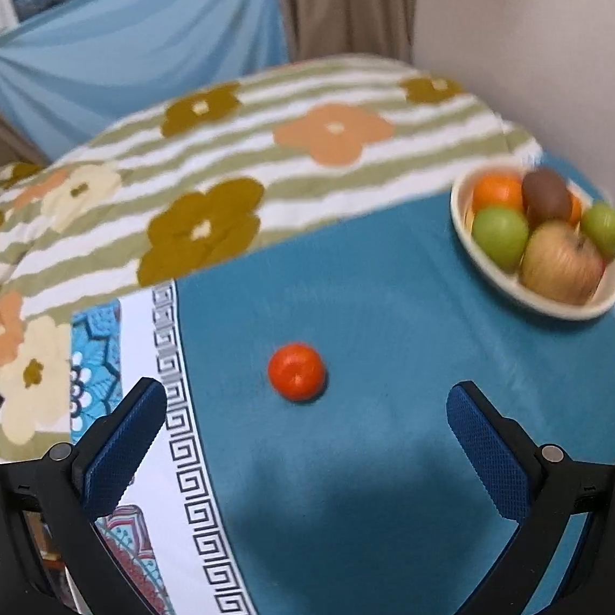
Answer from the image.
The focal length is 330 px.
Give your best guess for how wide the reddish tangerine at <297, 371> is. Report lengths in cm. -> Roughly 3.7 centimetres
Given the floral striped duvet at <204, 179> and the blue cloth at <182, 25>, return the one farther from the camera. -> The blue cloth
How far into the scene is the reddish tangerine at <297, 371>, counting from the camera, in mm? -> Roughly 209 millimetres
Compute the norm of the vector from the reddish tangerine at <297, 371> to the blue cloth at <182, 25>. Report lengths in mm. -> Roughly 1409 millimetres
